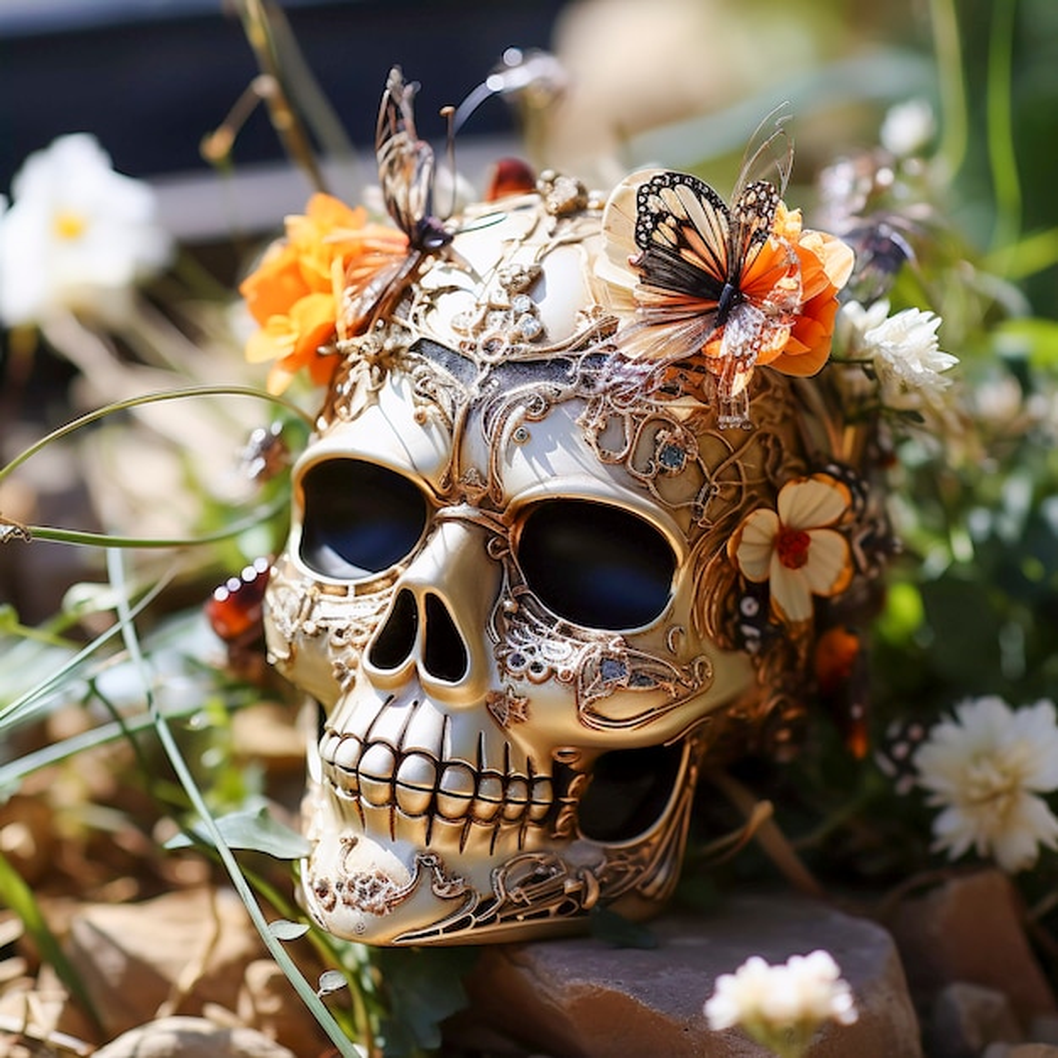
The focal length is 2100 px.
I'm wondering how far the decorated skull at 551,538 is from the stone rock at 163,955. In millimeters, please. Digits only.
121

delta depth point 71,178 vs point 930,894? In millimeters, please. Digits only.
92

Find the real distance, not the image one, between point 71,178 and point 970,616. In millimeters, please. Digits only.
229

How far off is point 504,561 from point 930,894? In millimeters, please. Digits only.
110

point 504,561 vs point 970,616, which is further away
point 970,616

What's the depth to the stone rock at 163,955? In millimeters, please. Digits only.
408

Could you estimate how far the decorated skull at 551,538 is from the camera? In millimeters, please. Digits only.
359

